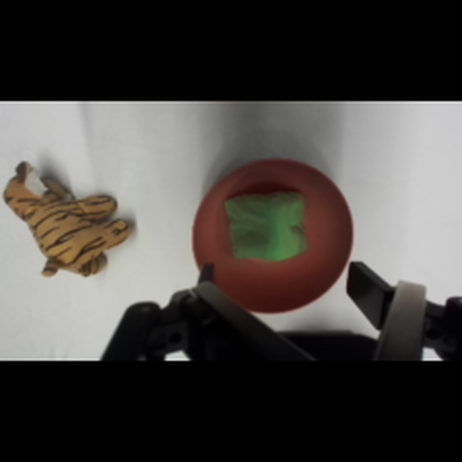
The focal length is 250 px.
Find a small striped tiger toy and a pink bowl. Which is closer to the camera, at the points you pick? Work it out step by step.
Small striped tiger toy: pixel (64, 221), depth ~ 26.9 cm
Pink bowl: pixel (246, 283), depth ~ 31.6 cm
Depths: 26.9 < 31.6
Closer to the camera: small striped tiger toy
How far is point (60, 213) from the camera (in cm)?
27.2
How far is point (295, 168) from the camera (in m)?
0.265
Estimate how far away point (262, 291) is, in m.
0.312
